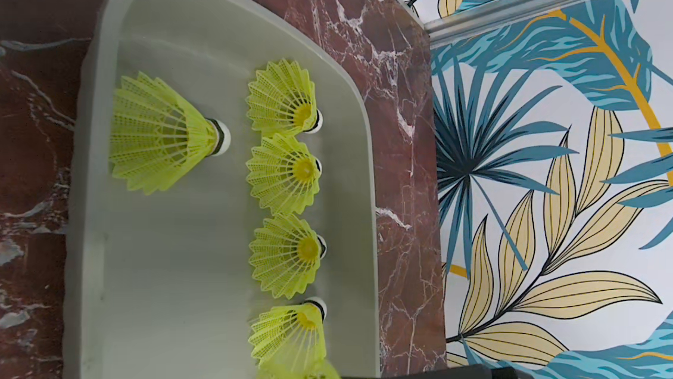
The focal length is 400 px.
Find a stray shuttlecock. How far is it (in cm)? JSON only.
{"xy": [163, 138], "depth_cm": 25.2}
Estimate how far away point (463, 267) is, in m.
0.776
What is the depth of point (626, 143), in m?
0.651
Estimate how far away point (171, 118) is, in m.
0.250
